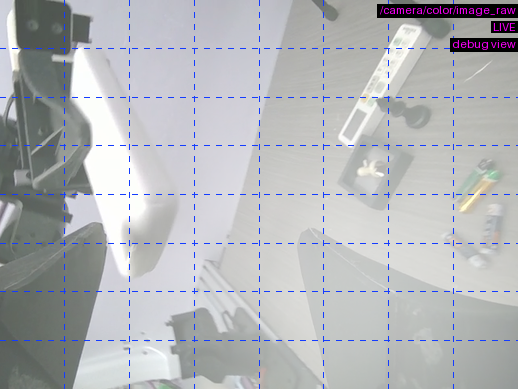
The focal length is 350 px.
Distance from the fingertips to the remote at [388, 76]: 37 cm.
